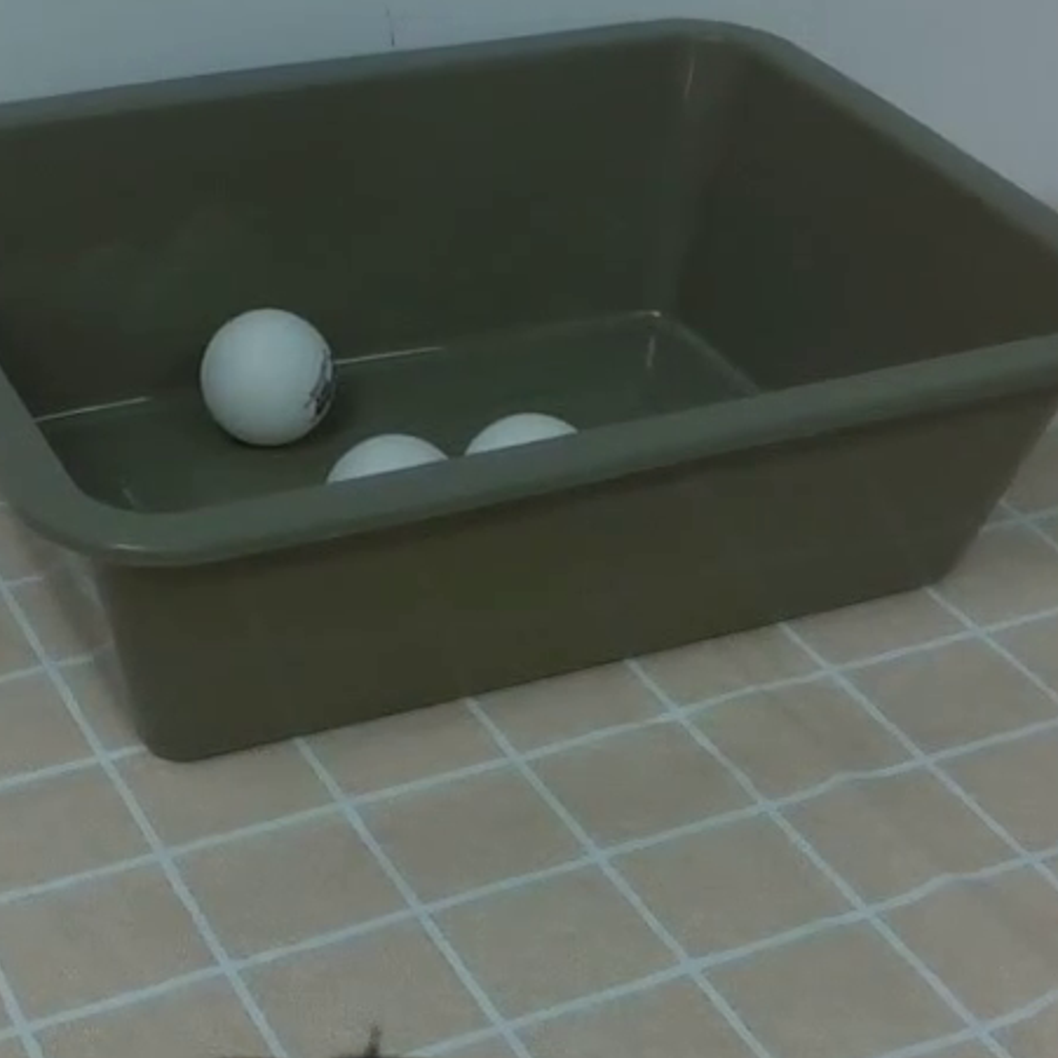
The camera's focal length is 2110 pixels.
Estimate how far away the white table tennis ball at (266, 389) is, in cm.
61.4
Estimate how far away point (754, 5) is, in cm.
69.4
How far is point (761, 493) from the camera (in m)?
0.519
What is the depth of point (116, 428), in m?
0.646
